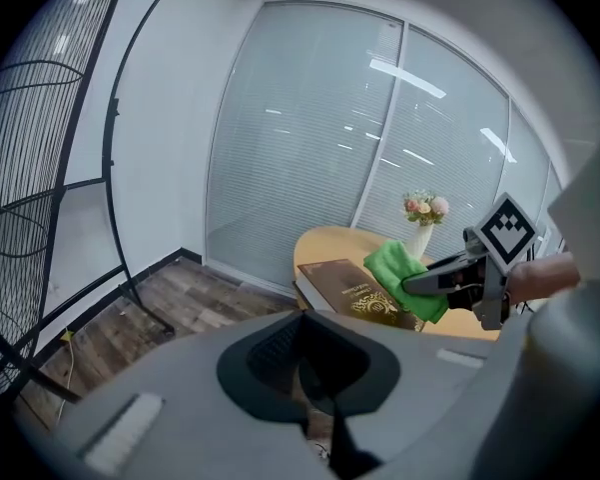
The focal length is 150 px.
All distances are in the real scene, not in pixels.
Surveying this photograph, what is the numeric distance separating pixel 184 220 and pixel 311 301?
140.5cm

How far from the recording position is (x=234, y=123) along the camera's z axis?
82.8 cm

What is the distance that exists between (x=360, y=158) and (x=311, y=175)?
31.6cm

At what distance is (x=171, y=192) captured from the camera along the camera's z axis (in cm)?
97.7

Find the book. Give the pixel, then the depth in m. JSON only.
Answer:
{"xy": [352, 289], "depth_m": 0.255}

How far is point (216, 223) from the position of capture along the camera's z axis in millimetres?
1119

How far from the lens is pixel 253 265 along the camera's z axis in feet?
3.92

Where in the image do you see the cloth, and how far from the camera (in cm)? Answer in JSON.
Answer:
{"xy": [399, 275], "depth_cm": 21.4}

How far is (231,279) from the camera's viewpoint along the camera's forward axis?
121.6 cm

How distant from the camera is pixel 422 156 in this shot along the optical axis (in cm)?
71.0

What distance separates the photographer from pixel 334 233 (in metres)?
0.69

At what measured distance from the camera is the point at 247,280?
124.1 centimetres

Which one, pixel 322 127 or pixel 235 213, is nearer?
pixel 322 127

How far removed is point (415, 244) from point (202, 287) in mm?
1378

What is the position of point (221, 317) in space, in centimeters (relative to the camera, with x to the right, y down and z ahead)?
(-53.0, 52.0, 89.0)

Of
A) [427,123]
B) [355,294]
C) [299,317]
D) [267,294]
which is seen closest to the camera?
[299,317]

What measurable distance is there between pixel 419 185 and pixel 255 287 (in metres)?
1.44

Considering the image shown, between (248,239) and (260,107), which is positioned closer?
(260,107)

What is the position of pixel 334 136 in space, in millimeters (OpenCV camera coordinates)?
(204, -615, 777)
